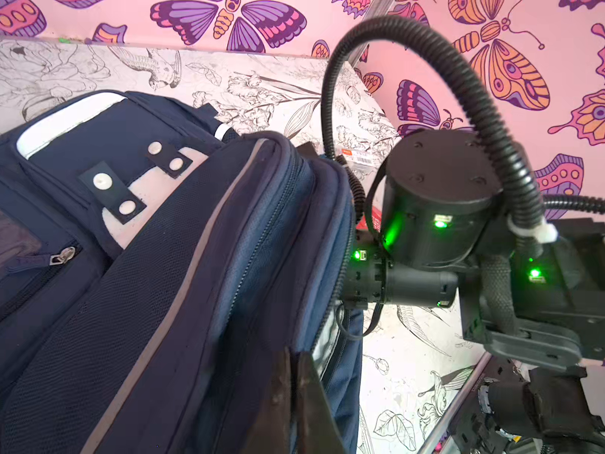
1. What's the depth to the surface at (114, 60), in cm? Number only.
39.2
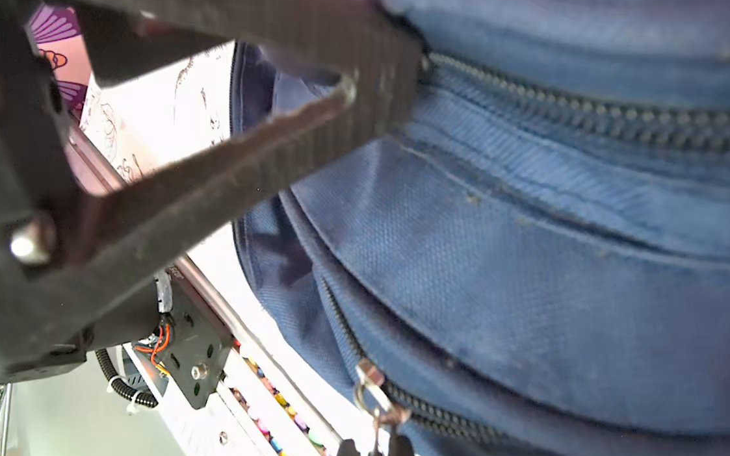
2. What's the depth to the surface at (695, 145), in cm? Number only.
6.3
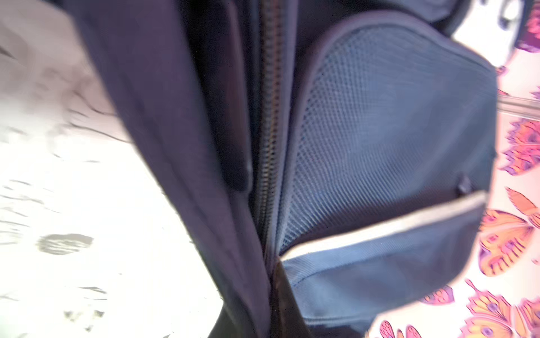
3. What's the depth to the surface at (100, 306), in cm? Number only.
13.3
